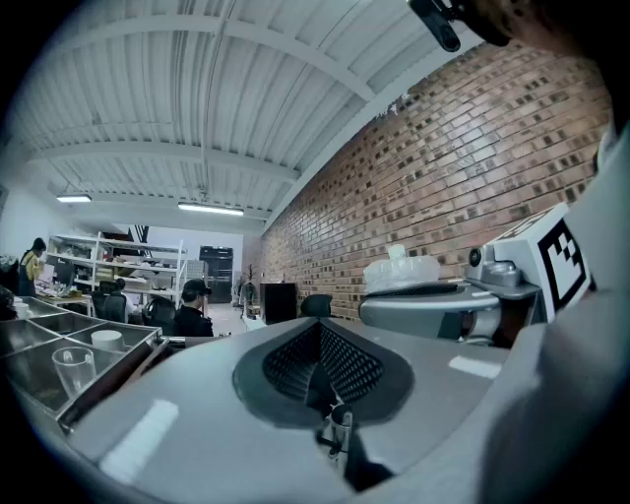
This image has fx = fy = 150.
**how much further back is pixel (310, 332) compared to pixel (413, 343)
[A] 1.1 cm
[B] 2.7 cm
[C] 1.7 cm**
B

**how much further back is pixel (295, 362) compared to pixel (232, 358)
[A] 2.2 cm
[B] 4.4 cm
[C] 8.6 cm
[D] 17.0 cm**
A

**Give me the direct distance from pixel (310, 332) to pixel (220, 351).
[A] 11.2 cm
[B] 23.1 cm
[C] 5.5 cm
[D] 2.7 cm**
C

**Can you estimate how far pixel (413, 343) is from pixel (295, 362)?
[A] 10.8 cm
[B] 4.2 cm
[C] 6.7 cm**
C

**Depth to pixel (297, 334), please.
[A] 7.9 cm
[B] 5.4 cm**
A

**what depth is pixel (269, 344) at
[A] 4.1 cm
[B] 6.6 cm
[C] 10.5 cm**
B

